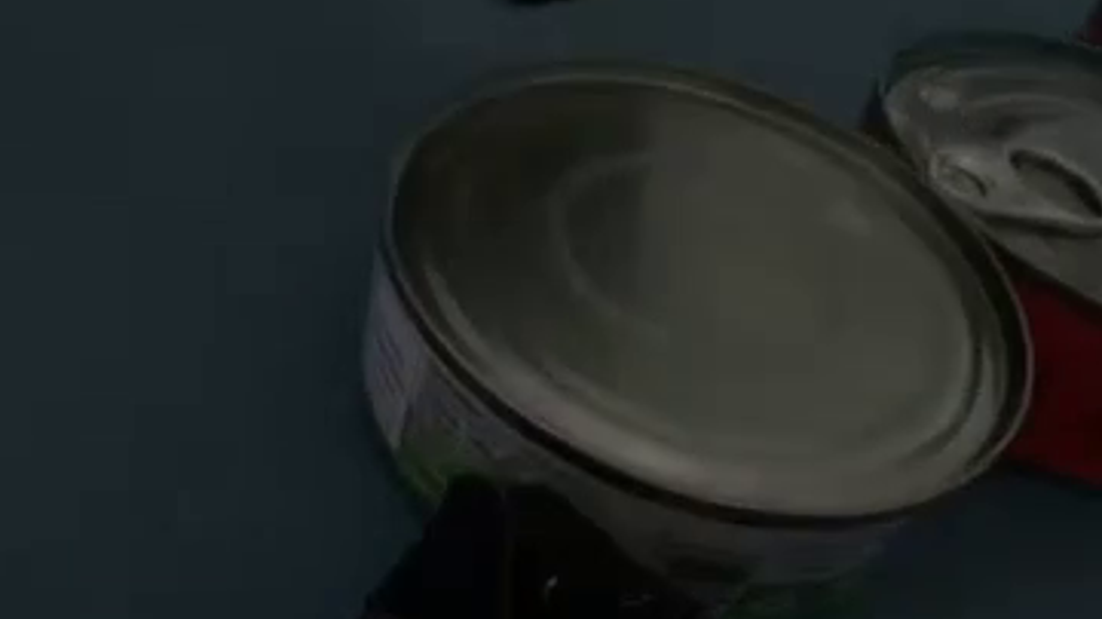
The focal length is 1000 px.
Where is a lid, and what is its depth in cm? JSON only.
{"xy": [684, 268], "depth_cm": 12.5}
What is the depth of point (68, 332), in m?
0.145
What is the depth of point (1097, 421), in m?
0.145
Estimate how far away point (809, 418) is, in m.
0.112
